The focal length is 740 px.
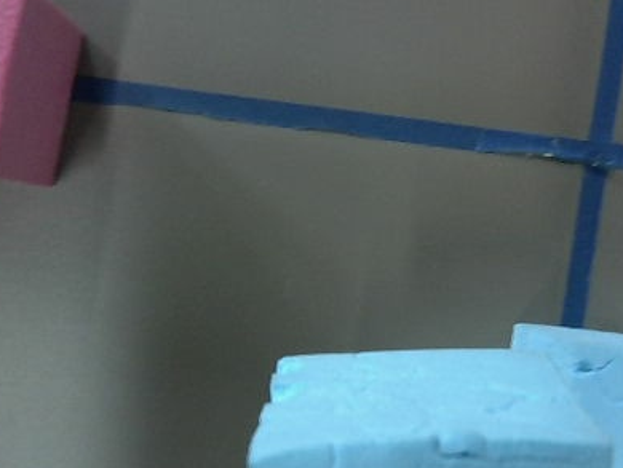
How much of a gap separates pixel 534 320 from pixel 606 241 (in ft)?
0.14

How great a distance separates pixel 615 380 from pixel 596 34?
0.471ft

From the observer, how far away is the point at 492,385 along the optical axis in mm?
141

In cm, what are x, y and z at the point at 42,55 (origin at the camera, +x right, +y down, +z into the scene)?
(-8.9, -5.9, 25.5)

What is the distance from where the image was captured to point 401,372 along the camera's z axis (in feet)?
0.49

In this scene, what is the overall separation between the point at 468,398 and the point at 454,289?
0.16 meters

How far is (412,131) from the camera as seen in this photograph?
29.5 cm

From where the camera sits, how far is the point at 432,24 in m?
0.29

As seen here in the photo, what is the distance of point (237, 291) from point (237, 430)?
0.06 m

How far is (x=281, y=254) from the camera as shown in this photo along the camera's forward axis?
294 millimetres

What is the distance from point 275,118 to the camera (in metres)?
0.29

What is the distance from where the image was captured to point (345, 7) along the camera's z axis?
294 millimetres

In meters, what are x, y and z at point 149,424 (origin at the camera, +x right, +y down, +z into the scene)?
(-0.063, 0.075, 0.293)

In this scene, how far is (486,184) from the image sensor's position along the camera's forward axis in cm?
29.6

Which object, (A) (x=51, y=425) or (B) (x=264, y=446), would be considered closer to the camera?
(B) (x=264, y=446)

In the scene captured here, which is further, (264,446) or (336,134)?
(336,134)

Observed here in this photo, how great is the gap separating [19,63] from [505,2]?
18.2 centimetres

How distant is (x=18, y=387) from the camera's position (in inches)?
11.48

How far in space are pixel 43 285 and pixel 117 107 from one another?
0.242 ft

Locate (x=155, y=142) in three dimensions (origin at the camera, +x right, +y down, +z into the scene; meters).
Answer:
(-0.060, -0.035, 0.292)
